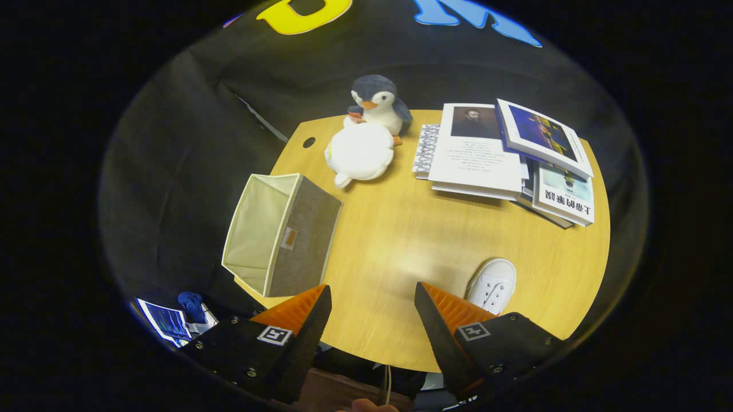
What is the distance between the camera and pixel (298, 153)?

approximately 62.6 centimeters

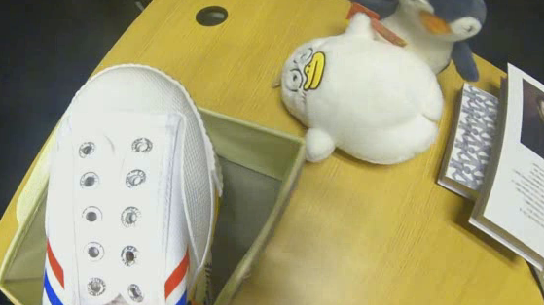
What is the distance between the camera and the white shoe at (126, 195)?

approximately 11.1 centimeters

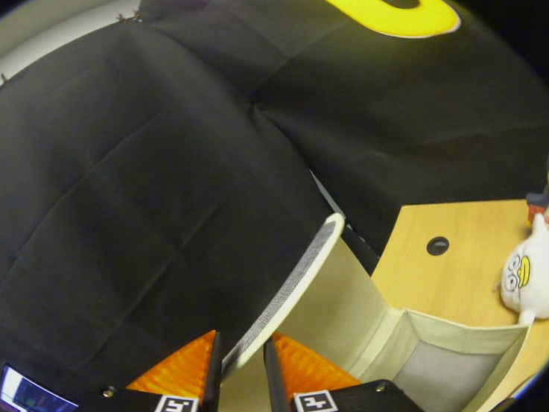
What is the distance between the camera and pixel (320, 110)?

approximately 68.7 centimeters

